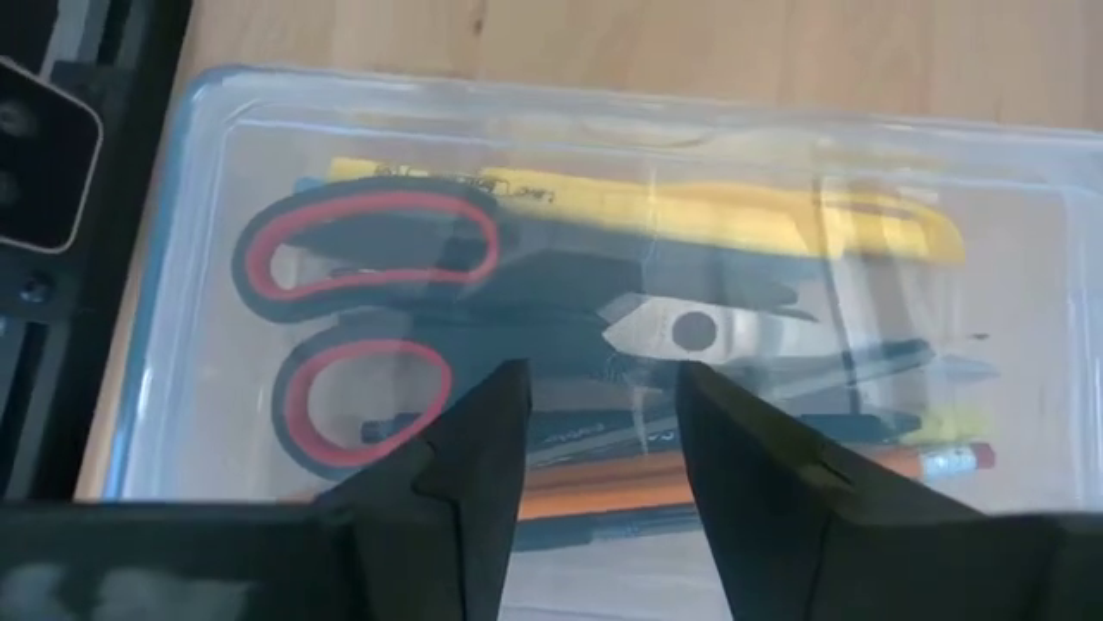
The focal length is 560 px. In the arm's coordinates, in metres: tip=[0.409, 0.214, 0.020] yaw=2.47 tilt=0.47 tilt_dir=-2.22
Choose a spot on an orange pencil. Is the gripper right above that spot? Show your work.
Orange pencil: pixel (602, 506)
Going straight down, the gripper lands at: (595, 398)
Gap right in the picture ≈ 0.001 m
Gap up in the picture ≈ -0.024 m
Picture right, in the arm's axes = (cos(yaw), sin(yaw)) = (cos(2.47), sin(2.47)) = (-0.783, 0.622)
Picture up, in the arm's axes = (-sin(yaw), cos(yaw)) = (-0.622, -0.783)
Move = gap right × picture right + gap up × picture up = 0.001 × (-0.783, 0.622) + (-0.024) × (-0.622, -0.783) = (0.014, 0.019) m
Goal = tip + move = (0.409, 0.214) + (0.014, 0.019) = (0.423, 0.233) m
Length of the move = √(0.014² + 0.019²) = 0.024 m
Lined up (within 0.02 m)? 0.024 ≥ 0.02, so no
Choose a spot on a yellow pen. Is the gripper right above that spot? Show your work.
Yellow pen: pixel (655, 206)
Going straight down, the gripper lands at: (595, 398)
Gap right in the picture ≈ 0.015 m
Gap up in the picture ≈ 0.048 m
Picture right, in the arm's axes = (cos(yaw), sin(yaw)) = (cos(2.47), sin(2.47)) = (-0.783, 0.622)
Picture up, in the arm's axes = (-sin(yaw), cos(yaw)) = (-0.622, -0.783)
Move = gap right × picture right + gap up × picture up = 0.015 × (-0.783, 0.622) + 0.048 × (-0.622, -0.783) = (-0.042, -0.028) m
Goal = tip + move = (0.409, 0.214) + (-0.042, -0.028) = (0.367, 0.186) m
Length of the move = √((-0.042)² + (-0.028)²) = 0.050 m
Lined up (within 0.02 m)? 0.050 ≥ 0.02, so no
